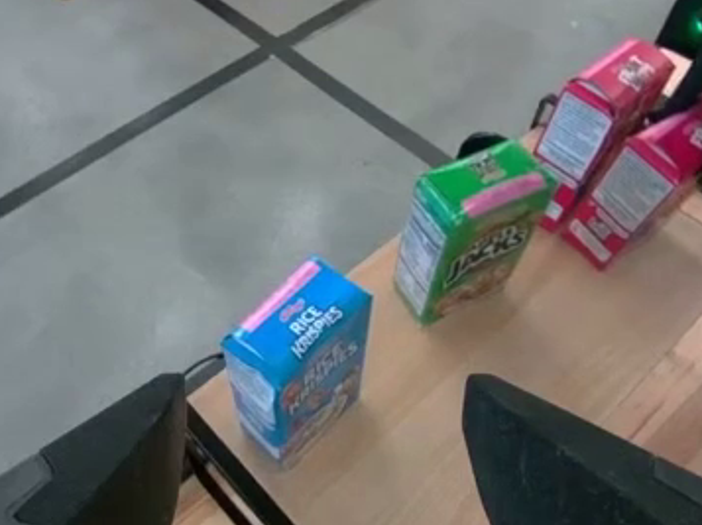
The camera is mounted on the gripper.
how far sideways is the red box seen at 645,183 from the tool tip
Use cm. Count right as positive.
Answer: 22.9
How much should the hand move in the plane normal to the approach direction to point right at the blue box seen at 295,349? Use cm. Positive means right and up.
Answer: [-0.1, -7.7]
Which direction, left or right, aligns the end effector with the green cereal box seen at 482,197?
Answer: right
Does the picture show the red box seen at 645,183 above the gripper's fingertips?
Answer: Yes.
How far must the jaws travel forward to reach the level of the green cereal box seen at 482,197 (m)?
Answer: 0.267
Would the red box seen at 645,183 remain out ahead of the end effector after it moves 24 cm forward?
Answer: Yes.
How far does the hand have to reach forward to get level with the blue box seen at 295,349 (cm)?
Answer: 19.0
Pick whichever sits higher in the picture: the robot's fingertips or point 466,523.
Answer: The robot's fingertips.
